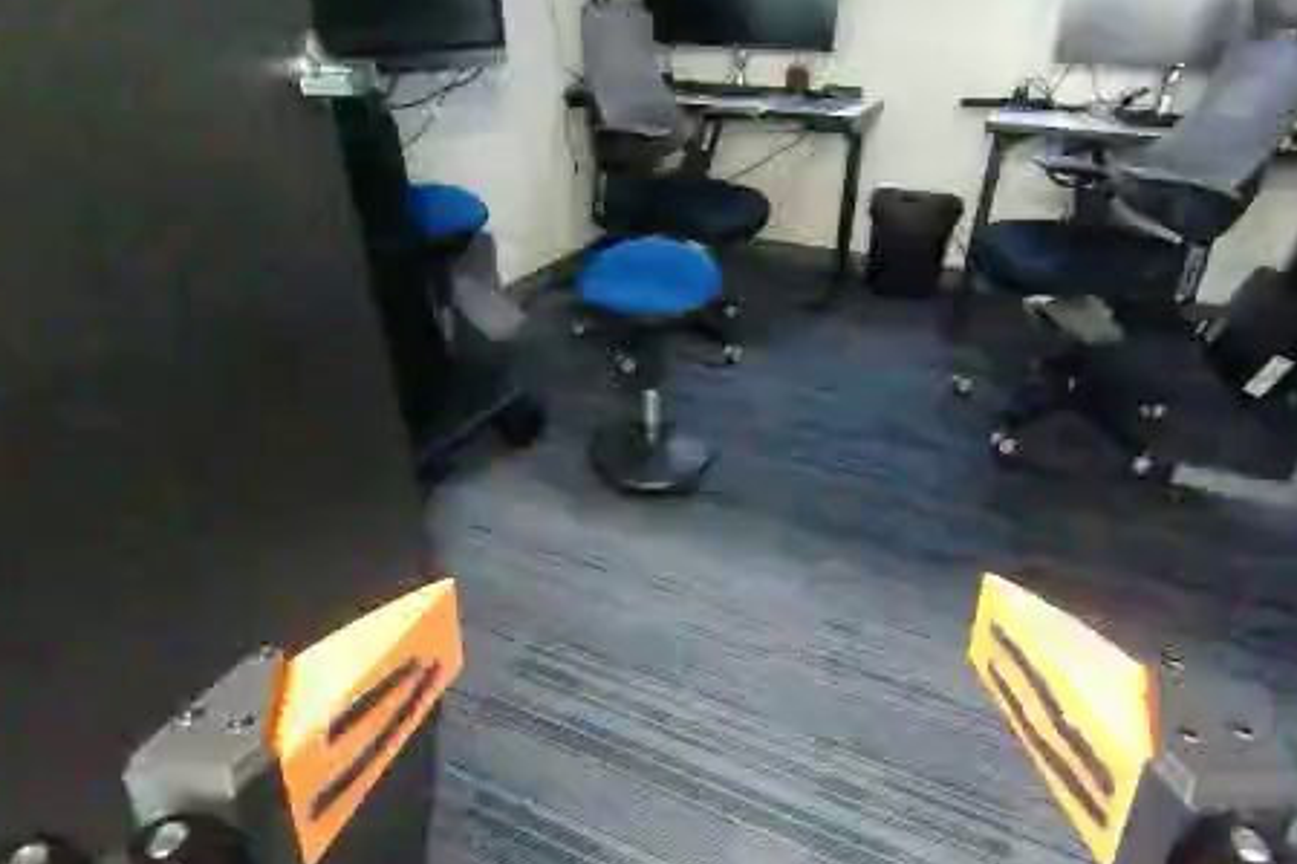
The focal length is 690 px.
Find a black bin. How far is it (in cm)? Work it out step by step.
Position in the image: (911, 223)
Edges: (871, 241), (946, 245)
Apparent span = sqrt((946 - 871)^2 + (245 - 241)^2) = 75 px
Real span ≈ 30.8 cm
Distance from the camera = focal length * real span / apparent span = 690 * 30.8 / 75 = 283.4 cm
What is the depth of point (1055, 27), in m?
2.522
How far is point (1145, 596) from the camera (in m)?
1.467
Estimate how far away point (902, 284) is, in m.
2.953
